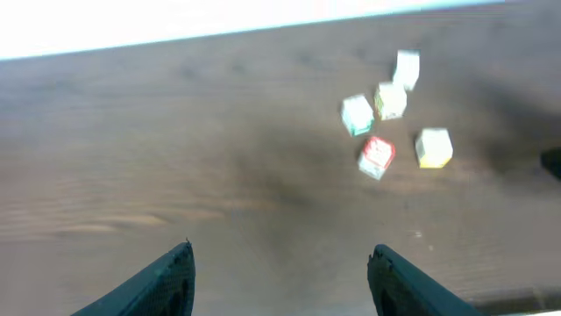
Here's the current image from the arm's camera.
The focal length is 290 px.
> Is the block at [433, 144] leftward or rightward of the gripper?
right
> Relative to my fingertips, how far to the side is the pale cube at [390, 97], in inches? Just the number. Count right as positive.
6
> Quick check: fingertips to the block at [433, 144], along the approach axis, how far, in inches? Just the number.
10
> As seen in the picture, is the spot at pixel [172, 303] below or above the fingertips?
below
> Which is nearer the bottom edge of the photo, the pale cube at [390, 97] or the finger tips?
the finger tips
